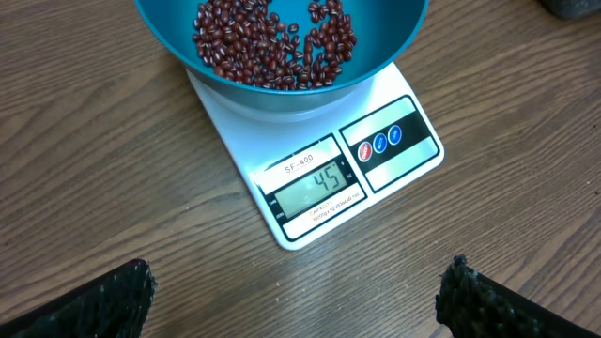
* **sideways and up-down end effector shift to the blue bowl located at column 387, row 22:** Right: 59 mm, then up: 72 mm
* **the white scale located at column 329, row 158 L-R distance from jaws:** Right: 21 mm
* **the white scale located at column 329, row 158 forward separation from the jaw tips along the gripper's pointing direction:** 138 mm
* **the blue bowl located at column 387, row 22 camera distance:** 209 mm
